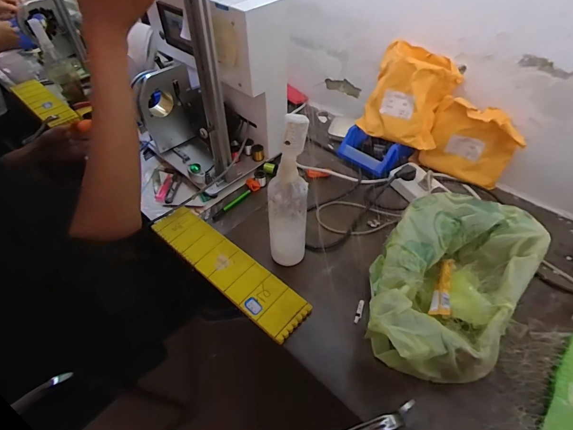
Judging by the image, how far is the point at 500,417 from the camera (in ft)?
1.492

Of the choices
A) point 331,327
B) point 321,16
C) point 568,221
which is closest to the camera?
point 331,327

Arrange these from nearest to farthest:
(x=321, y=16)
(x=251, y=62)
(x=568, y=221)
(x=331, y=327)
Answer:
(x=331, y=327) → (x=251, y=62) → (x=568, y=221) → (x=321, y=16)

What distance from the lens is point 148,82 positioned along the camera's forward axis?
716 mm

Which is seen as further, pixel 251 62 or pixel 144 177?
pixel 144 177

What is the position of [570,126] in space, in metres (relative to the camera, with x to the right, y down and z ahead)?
(0.516, -0.160, 0.611)

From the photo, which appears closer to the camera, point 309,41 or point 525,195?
point 525,195

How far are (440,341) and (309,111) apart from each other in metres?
0.730

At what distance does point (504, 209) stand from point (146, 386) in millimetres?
1228

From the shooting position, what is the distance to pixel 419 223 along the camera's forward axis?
0.526 meters

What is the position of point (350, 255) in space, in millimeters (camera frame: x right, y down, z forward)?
(121, 78, 637)

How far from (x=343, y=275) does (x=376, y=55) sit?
556 millimetres

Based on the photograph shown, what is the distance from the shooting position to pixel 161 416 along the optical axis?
128.2 cm

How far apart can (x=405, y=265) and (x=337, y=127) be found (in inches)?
20.37

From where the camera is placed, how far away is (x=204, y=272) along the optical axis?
60.1 centimetres

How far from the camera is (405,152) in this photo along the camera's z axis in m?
0.845

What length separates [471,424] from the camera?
1.478 feet

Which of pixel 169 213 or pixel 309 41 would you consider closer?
pixel 169 213

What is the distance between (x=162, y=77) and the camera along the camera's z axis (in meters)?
0.731

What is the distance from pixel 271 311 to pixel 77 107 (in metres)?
0.914

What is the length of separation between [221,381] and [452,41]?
1385 millimetres

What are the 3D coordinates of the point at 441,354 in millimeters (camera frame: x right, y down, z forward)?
(198, 178, 428)

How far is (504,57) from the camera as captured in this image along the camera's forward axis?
623 mm
